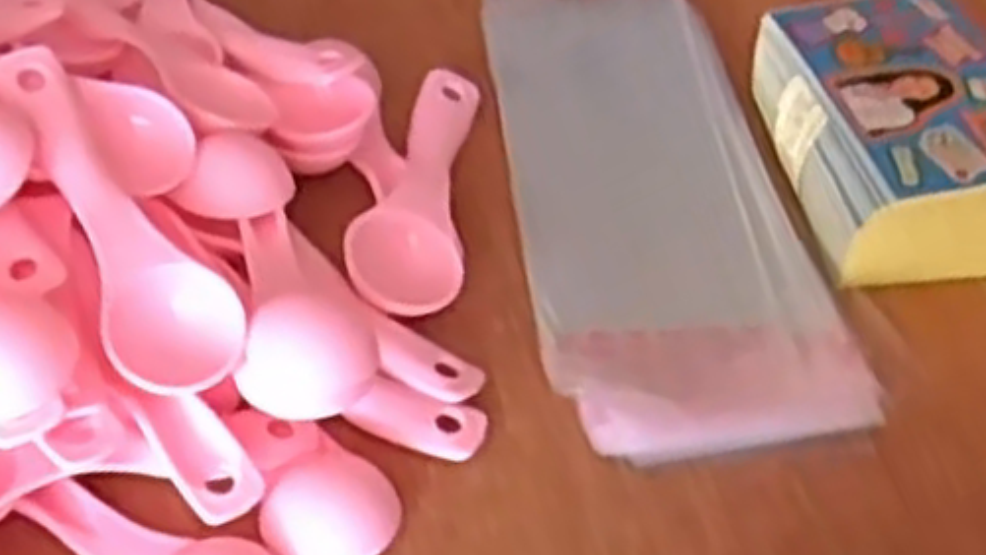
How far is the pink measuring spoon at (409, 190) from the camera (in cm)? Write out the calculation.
Edge pixels: (430, 71), (407, 317)
Real size parallel to the image plane ≈ 8.0 cm
Size in pixels = sqrt((430 - 407)^2 + (317 - 71)^2) = 247 px
Focal length ≈ 1400 px
Distance = focal length * real size / size in pixels = 1400 * 8.0 / 247 = 45.3 cm
